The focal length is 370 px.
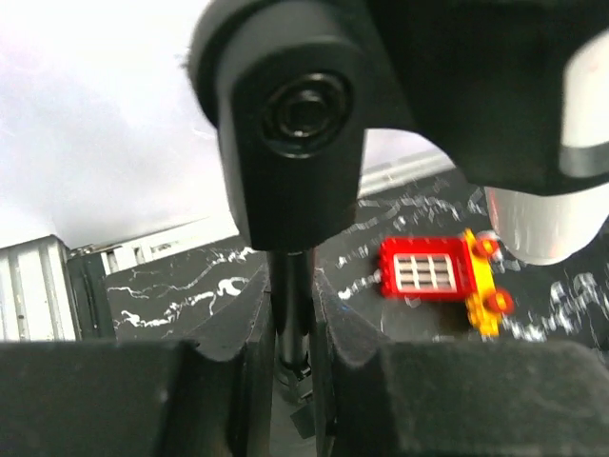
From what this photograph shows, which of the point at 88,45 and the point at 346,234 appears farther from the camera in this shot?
the point at 346,234

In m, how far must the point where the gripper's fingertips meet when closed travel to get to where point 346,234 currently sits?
0.326

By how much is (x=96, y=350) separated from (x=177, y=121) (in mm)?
330

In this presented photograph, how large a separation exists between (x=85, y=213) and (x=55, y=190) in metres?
0.048

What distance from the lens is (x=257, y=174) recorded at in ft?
0.205

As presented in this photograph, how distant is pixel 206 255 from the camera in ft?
1.406

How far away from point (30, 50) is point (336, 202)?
0.869ft

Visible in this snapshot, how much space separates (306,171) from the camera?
0.207 ft

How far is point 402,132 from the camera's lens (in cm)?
50.8

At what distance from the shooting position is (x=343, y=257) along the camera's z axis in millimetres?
453

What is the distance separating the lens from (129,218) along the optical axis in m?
0.430

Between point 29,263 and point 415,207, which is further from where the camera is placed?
point 415,207

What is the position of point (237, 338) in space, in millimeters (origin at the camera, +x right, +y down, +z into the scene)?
(-13, 23, 79)

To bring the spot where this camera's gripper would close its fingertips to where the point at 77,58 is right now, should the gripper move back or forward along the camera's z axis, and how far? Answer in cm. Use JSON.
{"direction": "forward", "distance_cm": 10.0}

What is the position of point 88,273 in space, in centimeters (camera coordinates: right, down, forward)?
(-23.6, 4.8, 41.9)

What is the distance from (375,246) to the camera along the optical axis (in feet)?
1.530

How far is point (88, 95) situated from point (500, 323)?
0.483 meters

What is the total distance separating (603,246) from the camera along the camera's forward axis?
0.518 meters

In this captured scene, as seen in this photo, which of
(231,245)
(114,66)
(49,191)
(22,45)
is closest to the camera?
(22,45)

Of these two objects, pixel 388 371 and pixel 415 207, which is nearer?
pixel 388 371

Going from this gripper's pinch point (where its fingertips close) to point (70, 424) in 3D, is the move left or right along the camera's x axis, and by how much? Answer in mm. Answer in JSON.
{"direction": "left", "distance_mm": 16}

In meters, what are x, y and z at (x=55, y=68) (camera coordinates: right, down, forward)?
(-0.164, -0.111, 0.249)

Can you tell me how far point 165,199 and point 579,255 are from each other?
545 mm

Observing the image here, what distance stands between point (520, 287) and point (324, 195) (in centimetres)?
49.6

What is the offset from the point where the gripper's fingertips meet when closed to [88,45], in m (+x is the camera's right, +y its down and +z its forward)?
(-0.137, -0.142, 0.095)

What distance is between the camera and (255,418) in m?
0.066

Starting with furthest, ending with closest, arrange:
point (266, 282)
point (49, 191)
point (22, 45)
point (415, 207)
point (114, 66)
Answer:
point (415, 207) > point (49, 191) > point (114, 66) > point (22, 45) > point (266, 282)
